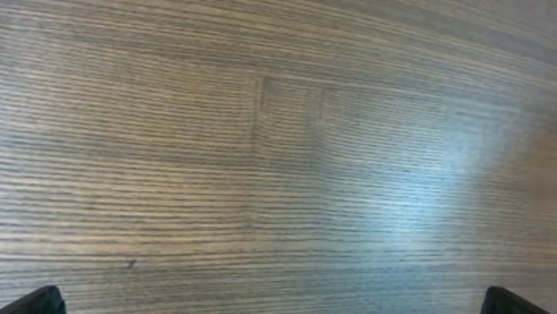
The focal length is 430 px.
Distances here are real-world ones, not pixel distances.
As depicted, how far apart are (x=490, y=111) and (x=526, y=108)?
38 mm

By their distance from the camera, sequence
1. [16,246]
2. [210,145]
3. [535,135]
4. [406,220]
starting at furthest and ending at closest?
[535,135], [406,220], [210,145], [16,246]

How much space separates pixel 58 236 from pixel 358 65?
18.4cm

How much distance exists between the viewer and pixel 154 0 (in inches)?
8.23

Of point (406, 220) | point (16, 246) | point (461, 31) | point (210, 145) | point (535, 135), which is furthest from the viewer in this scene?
point (535, 135)

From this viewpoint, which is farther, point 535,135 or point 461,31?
point 535,135

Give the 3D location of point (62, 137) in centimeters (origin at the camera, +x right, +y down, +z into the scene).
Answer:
(-9.7, -0.9, 19.0)

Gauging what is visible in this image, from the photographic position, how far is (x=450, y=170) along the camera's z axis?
28.3cm

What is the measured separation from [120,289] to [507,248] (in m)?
0.257

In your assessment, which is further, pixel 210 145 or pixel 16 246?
pixel 210 145

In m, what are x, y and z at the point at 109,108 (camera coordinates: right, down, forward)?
(-0.079, -0.022, 0.199)

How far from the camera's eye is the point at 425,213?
0.893 ft

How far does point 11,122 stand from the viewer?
0.598ft

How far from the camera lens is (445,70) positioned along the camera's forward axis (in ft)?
0.932

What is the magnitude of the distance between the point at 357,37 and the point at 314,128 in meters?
0.064

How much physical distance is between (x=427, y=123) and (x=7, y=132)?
233mm

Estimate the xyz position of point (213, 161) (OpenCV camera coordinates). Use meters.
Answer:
(-0.033, 0.002, 0.218)

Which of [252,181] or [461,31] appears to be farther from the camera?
[461,31]

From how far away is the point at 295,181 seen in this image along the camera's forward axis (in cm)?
23.6

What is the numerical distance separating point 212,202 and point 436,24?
189 millimetres

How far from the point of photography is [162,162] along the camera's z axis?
0.207 metres

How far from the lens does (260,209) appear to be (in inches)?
8.93

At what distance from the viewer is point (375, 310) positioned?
0.254 metres
